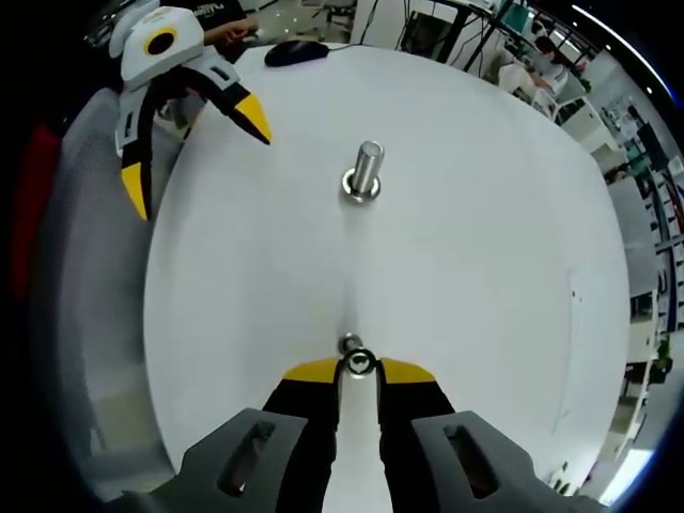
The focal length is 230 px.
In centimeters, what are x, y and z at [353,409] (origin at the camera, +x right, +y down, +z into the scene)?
(0.3, 13.4, 17.3)

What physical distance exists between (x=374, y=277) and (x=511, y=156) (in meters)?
0.311

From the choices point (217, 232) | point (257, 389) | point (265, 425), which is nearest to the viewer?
point (265, 425)

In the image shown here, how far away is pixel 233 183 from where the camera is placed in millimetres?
206

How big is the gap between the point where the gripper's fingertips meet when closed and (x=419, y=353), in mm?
92

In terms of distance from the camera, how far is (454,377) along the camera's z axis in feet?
0.621

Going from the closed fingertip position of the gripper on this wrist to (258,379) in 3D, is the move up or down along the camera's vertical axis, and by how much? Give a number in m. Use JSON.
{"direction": "down", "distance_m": 0.043}

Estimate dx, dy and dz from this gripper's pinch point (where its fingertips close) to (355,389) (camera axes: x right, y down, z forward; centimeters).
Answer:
(0.0, 5.1, 5.2)

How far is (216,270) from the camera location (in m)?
0.185

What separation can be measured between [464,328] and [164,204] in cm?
35.7

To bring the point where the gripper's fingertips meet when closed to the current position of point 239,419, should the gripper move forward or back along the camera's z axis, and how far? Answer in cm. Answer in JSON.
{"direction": "back", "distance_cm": 7.4}

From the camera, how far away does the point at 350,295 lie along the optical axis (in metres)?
0.196

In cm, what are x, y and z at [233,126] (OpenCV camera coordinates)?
(-14.8, -17.1, 22.3)

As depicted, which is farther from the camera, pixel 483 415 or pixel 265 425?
pixel 483 415

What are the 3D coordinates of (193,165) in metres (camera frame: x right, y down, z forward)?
(-0.187, -0.115, 0.206)

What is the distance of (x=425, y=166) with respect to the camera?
237 mm

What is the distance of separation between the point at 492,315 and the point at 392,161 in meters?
0.203

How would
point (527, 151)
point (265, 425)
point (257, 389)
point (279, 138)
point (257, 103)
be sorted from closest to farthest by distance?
point (265, 425), point (257, 103), point (257, 389), point (279, 138), point (527, 151)

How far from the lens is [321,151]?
22.5cm

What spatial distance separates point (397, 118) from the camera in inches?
9.89

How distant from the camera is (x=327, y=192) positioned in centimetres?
21.4

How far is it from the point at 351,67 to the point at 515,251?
14.67 inches

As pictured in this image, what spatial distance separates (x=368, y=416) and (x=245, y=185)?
0.255 m

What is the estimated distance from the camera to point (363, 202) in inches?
8.53

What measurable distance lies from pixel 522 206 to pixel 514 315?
15.6 cm

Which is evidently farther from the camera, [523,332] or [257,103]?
[523,332]

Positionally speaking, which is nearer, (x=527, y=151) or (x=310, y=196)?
(x=310, y=196)
